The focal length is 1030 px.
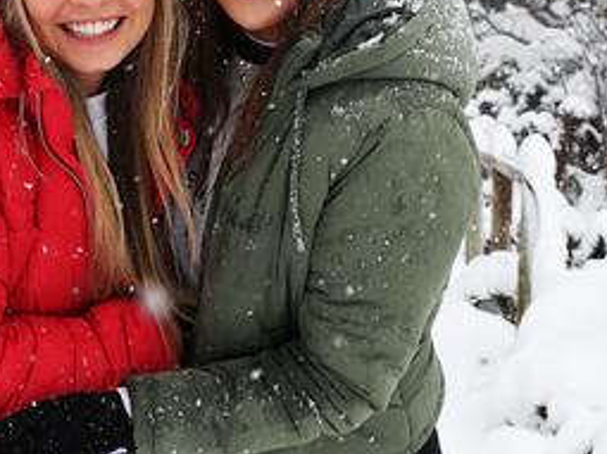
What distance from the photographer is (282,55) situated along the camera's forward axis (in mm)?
1835

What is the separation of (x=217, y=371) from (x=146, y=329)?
17cm

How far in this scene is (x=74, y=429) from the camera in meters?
1.67

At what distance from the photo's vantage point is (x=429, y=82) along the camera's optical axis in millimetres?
1735

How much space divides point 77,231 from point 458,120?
27.3 inches

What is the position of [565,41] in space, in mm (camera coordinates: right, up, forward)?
(4035, 2909, 16537)

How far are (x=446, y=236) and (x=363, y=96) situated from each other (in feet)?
0.89

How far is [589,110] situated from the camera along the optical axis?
43.9 ft

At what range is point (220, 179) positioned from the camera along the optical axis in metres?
1.88

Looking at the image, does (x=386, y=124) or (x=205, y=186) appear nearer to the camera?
(x=386, y=124)

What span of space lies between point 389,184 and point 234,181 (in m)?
0.29

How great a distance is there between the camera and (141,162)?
194 cm

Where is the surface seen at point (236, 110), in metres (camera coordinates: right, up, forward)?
(-0.13, 0.23, 2.01)

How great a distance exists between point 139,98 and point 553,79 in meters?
15.4

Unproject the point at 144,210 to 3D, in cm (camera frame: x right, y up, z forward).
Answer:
(-30, 3, 193)

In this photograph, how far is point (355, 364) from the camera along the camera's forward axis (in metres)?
1.75

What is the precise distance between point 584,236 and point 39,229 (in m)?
5.60

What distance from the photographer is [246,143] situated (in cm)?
184

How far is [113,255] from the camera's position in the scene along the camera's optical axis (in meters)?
1.86
